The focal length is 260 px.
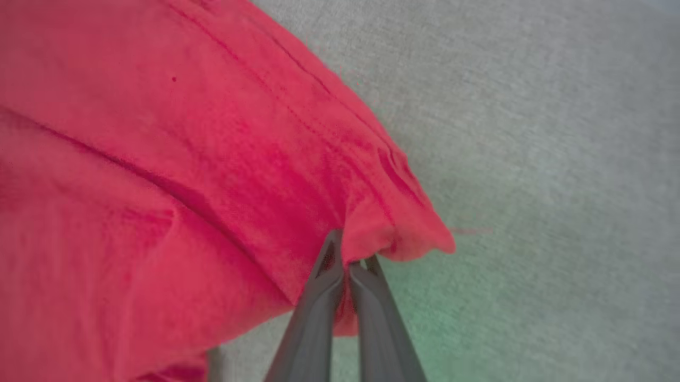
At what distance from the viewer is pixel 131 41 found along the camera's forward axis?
0.143 meters

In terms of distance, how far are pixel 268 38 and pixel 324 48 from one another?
0.028 metres

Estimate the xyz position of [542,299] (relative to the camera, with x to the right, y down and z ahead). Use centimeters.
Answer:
(9.4, 5.1, 11.9)

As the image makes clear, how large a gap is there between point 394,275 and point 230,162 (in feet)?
0.300

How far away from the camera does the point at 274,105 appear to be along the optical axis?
121 millimetres

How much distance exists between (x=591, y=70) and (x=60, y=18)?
0.979 feet

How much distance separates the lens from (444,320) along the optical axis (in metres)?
0.120

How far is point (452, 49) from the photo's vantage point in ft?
0.431

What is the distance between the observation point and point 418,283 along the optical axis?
0.397ft

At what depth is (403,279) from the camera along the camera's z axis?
12.1cm

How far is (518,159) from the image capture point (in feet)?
0.408

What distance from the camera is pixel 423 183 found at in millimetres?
124

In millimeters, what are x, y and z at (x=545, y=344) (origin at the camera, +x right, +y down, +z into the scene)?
(96, 72, 118)

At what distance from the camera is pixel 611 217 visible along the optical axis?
0.400 ft

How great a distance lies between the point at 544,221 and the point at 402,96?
0.090 meters

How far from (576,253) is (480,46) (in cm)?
11.1

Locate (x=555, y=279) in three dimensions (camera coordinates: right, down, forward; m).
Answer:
(0.101, 0.042, 0.120)

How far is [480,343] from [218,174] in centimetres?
14.3
